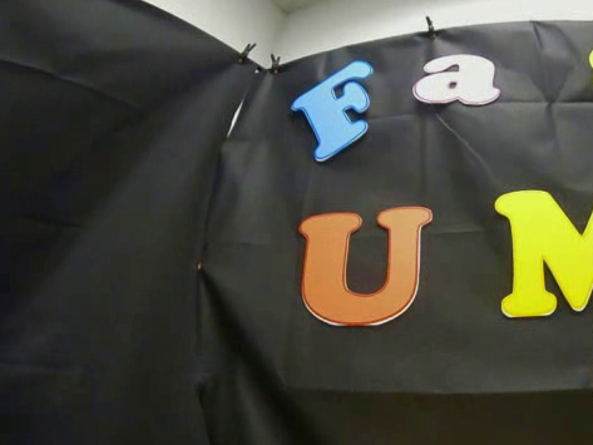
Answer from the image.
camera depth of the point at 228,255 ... 0.965 m
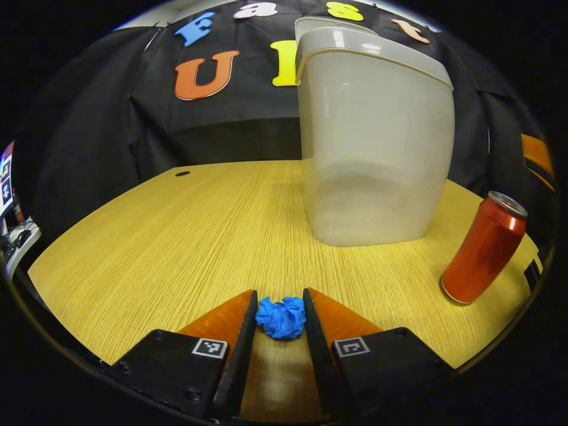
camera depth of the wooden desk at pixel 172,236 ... 0.222 m
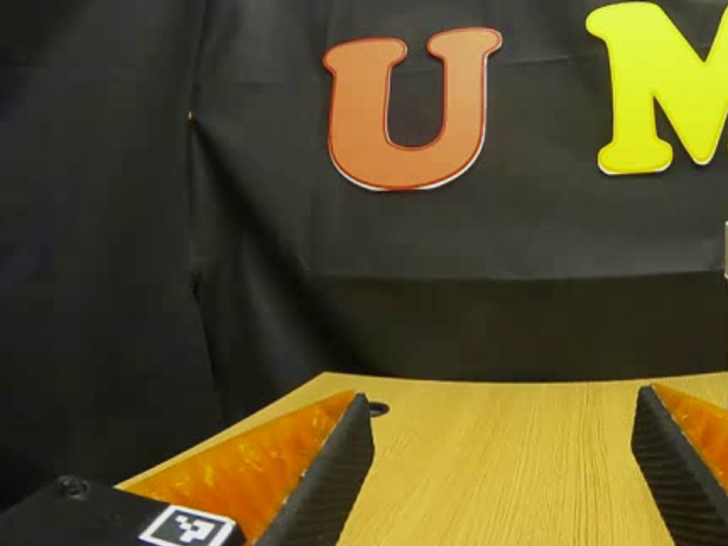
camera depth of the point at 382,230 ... 0.831 m
